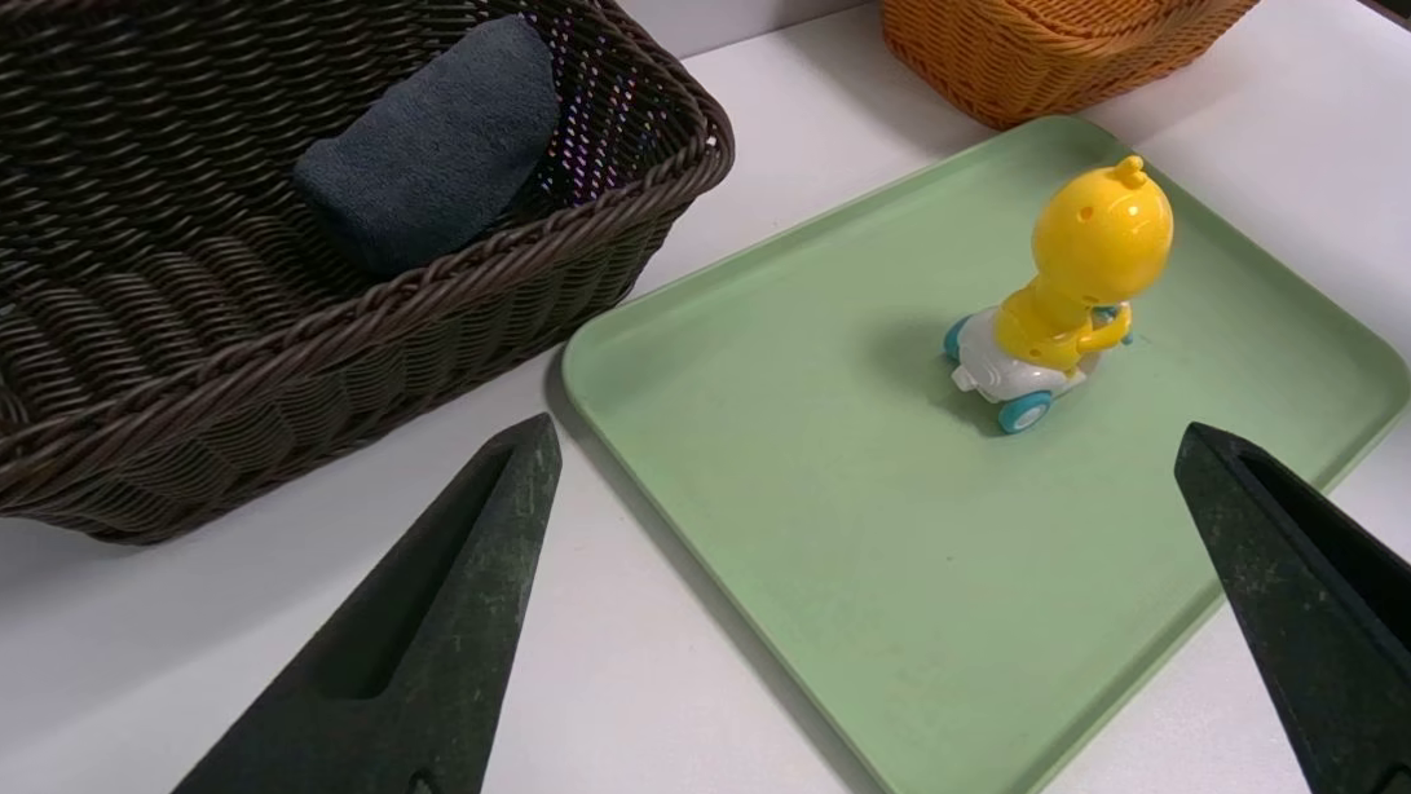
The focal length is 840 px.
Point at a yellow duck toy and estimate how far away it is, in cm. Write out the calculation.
Position in the image: (1028, 344)
Edge pixels: (988, 398), (1155, 182)
Size in pixels = √((1155 − 988)² + (398 − 182)²) = 273 px
True size ≈ 11.0 cm
Distance = focal length × true size ÷ size in pixels = 840 × 11.0 ÷ 273 = 33.8 cm
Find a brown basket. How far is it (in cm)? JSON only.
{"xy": [189, 241], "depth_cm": 36.1}
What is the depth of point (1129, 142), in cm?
54.4
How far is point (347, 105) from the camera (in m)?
0.377
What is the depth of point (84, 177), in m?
0.327
